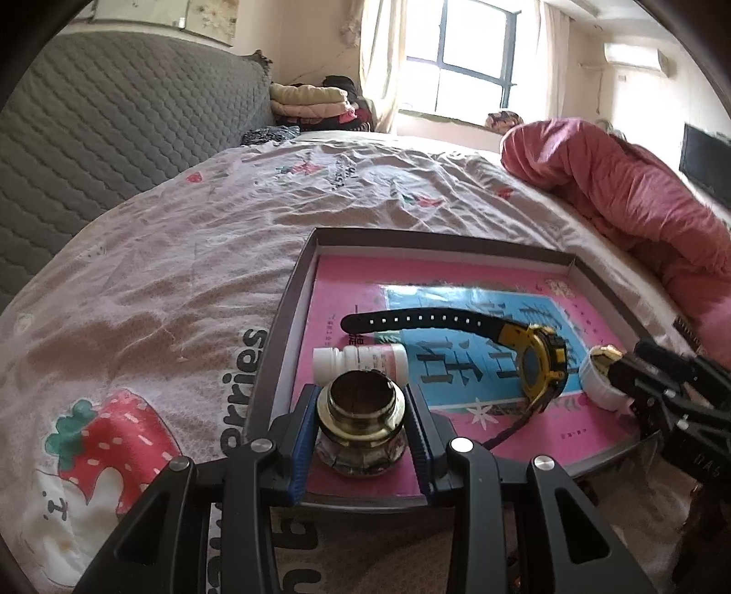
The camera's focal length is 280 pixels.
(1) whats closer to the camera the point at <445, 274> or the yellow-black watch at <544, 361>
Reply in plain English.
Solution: Of the point at <445, 274> and the yellow-black watch at <544, 361>, the one in front from the camera's view is the yellow-black watch at <544, 361>.
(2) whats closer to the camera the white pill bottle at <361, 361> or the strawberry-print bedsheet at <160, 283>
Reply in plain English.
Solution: Of the white pill bottle at <361, 361> and the strawberry-print bedsheet at <160, 283>, the one in front from the camera's view is the white pill bottle.
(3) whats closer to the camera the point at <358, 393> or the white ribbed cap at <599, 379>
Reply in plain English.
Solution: Of the point at <358, 393> and the white ribbed cap at <599, 379>, the one in front from the camera's view is the point at <358, 393>.
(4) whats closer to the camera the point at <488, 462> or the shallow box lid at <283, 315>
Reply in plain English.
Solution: Of the point at <488, 462> and the shallow box lid at <283, 315>, the one in front from the camera's view is the point at <488, 462>.
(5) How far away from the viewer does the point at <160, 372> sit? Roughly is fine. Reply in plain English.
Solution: From where the picture was taken, the point at <160, 372> is about 15 cm away.
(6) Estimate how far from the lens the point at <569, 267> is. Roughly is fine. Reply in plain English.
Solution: The point at <569, 267> appears at a camera distance of 27 cm.
